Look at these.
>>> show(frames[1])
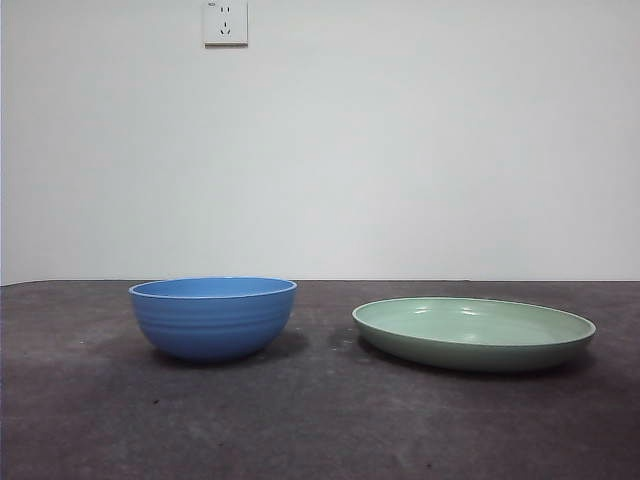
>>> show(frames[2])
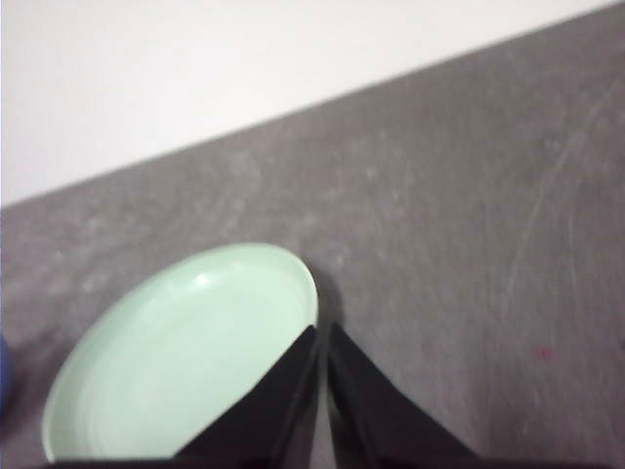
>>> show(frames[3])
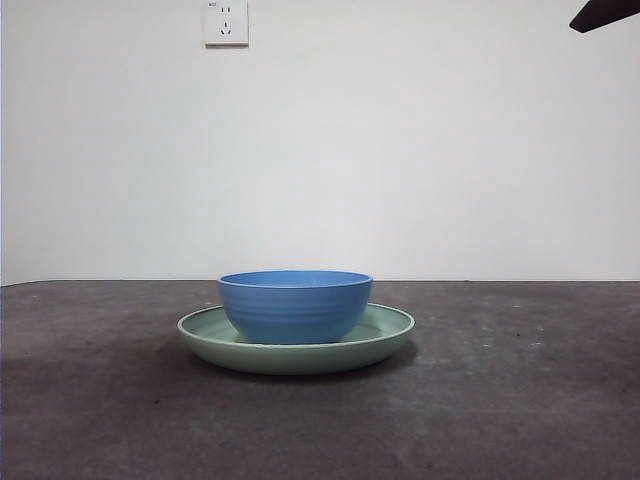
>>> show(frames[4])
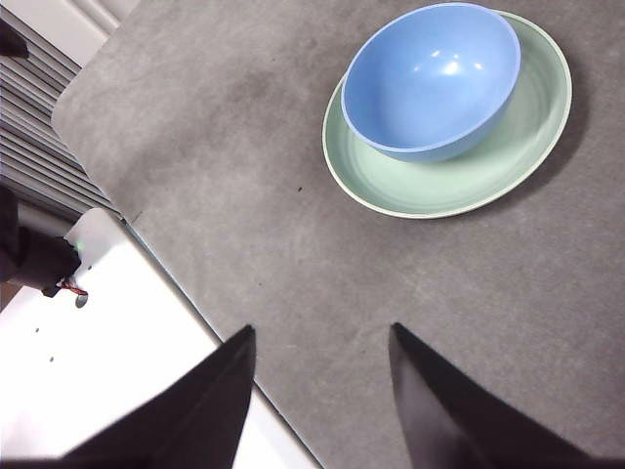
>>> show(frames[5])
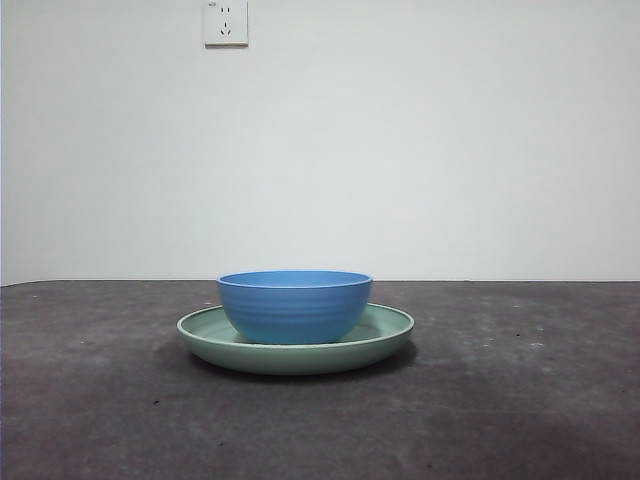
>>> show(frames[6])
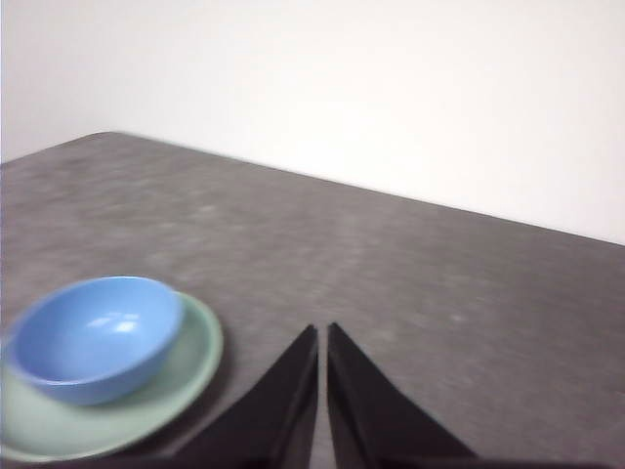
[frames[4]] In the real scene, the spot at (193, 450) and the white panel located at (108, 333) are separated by 43.7cm, point to point.
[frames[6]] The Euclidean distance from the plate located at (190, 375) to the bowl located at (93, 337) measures 11.2cm.
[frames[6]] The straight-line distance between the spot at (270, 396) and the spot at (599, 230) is 71.9cm.
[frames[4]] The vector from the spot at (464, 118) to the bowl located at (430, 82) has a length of 5.0cm.
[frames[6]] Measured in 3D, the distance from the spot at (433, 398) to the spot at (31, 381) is 32.9cm.
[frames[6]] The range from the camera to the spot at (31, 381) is 33.0cm.
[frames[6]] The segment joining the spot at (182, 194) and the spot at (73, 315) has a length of 34.4cm.
